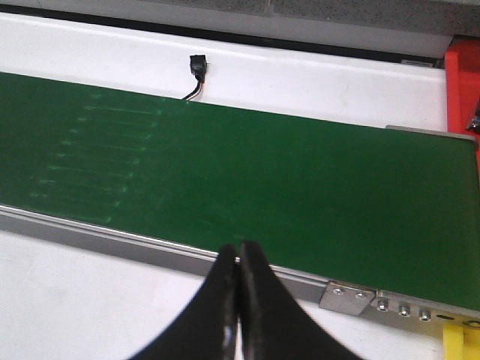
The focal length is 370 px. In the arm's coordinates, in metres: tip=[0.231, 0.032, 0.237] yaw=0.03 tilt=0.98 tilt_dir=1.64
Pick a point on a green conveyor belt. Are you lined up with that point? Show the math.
Green conveyor belt: at (369, 206)
Going straight down, the gripper lands at: (263, 359)
Offset right in the picture ≈ 0.090 m
Offset up in the picture ≈ 0.107 m
Picture right, in the arm's axes = (cos(yaw), sin(yaw)) = (cos(0.03), sin(0.03)) = (1.000, 0.030)
Picture up, in the arm's axes = (-sin(yaw), cos(yaw)) = (-0.030, 1.000)
Move = offset right × picture right + offset up × picture up = 0.090 × (1.000, 0.030) + 0.107 × (-0.030, 1.000) = (0.087, 0.110) m
Goal = tip + move = (0.231, 0.032) + (0.087, 0.110) = (0.318, 0.142) m
Length of the move = √(0.087² + 0.110²) = 0.140 m
Lined up (within 0.02 m)? 0.140 ≥ 0.02, so no
